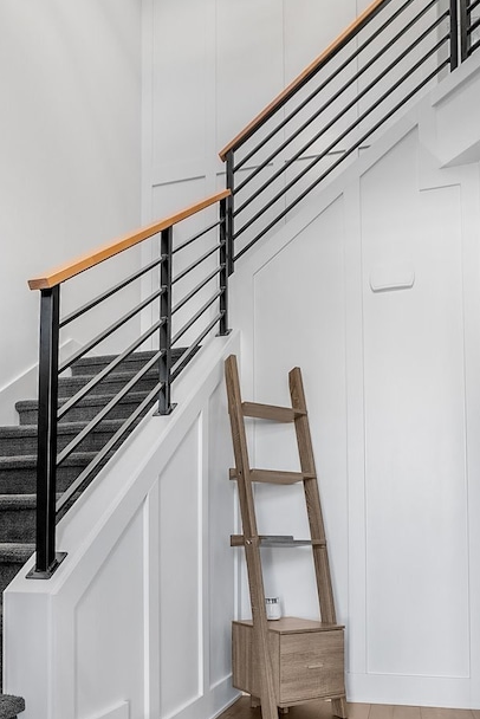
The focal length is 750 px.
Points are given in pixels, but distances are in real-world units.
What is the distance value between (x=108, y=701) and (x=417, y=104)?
2833mm

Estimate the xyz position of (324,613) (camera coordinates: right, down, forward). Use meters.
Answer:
(0.36, 1.07, 3.06)

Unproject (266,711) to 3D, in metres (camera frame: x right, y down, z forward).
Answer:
(0.10, 1.32, 2.72)

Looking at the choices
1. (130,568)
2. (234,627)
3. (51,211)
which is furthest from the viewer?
(51,211)

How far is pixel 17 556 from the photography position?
7.01ft

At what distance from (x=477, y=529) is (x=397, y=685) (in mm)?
750

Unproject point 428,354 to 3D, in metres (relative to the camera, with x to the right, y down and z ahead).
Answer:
(0.84, -0.02, 3.31)

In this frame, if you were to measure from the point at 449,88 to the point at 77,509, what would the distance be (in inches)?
94.3

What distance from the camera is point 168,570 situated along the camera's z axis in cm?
257

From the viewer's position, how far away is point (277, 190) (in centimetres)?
453

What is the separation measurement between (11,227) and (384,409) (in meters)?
1.91

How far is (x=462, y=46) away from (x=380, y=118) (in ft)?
3.48

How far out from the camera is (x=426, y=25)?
14.7 ft

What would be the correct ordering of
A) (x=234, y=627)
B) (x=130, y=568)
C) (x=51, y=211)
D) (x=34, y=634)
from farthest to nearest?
(x=51, y=211), (x=234, y=627), (x=130, y=568), (x=34, y=634)

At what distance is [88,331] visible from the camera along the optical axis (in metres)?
4.25

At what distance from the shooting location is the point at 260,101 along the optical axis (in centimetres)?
482

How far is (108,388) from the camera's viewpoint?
341cm

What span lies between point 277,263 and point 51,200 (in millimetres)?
1235

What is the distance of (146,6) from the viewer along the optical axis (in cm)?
526

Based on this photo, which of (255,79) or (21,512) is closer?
(21,512)

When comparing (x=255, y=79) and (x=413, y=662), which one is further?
(x=255, y=79)

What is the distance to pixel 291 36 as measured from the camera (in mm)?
4835

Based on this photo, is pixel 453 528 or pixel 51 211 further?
pixel 51 211
